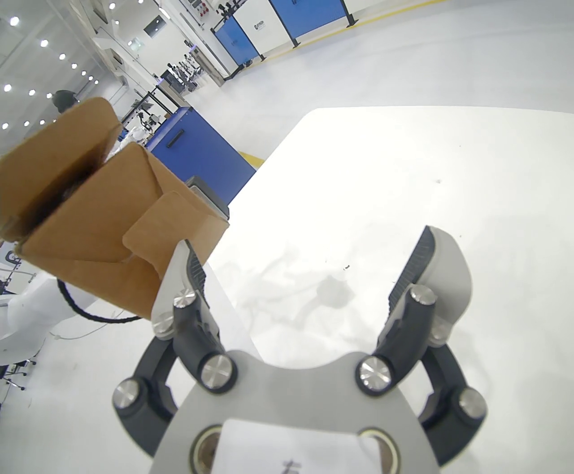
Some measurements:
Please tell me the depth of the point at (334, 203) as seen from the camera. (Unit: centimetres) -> 45.3
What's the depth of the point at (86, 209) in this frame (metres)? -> 0.102
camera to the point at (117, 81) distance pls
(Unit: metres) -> 5.158
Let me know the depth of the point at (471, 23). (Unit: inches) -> 62.7
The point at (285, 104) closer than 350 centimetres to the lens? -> Yes.
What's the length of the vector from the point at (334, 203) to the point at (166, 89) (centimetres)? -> 515.5
